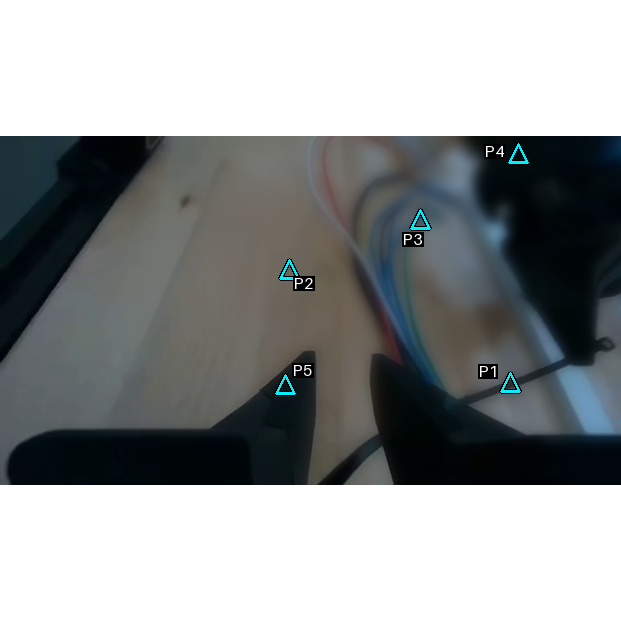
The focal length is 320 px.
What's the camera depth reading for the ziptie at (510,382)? roughly 216 millimeters
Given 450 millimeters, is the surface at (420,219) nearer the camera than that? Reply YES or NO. YES
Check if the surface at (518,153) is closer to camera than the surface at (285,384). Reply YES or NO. NO
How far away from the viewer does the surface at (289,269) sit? roughly 171 millimeters
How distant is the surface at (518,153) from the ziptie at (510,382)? roughly 145 millimeters
